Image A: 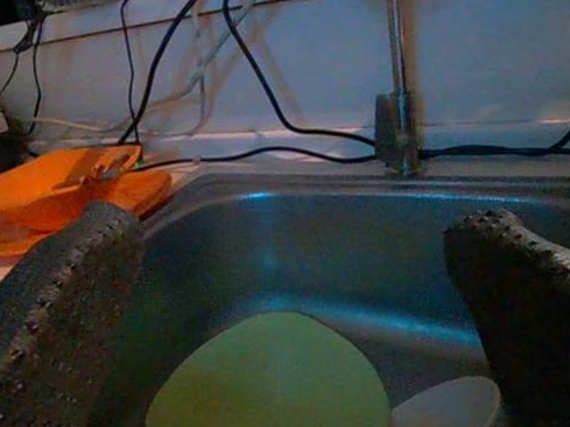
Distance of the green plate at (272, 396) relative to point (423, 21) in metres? Approximately 0.409 meters.
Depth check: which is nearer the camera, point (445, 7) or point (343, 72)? Point (445, 7) is the nearer one.
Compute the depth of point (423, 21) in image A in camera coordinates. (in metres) 0.476 meters or so.
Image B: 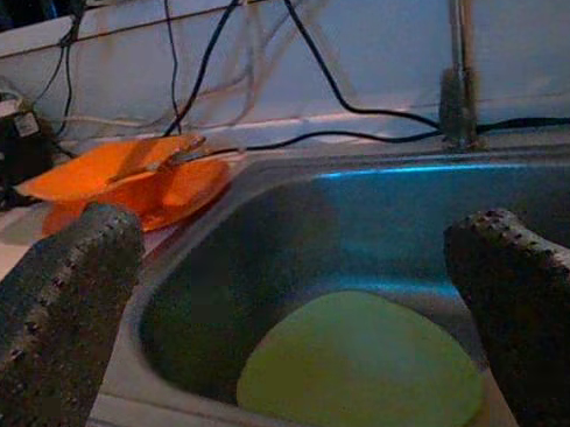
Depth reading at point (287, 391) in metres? Roughly 0.469 meters from the viewpoint.
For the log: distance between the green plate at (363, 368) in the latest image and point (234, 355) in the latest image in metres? 0.131 meters or so.
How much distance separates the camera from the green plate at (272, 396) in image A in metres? It's roughly 0.469 meters from the lens.
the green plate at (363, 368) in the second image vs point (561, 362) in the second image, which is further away That would be the green plate at (363, 368) in the second image.
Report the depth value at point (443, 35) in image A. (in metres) The camera is 0.479 meters from point (443, 35) in image A.
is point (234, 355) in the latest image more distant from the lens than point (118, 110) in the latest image No
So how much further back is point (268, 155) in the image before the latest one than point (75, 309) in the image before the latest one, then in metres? Point (268, 155) in the image before the latest one is 0.555 meters farther back.
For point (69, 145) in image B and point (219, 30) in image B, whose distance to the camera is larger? Point (69, 145) in image B is more distant.
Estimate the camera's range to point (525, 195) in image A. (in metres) Approximately 0.434 meters.
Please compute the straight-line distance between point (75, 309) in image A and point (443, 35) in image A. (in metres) Approximately 0.495 meters.
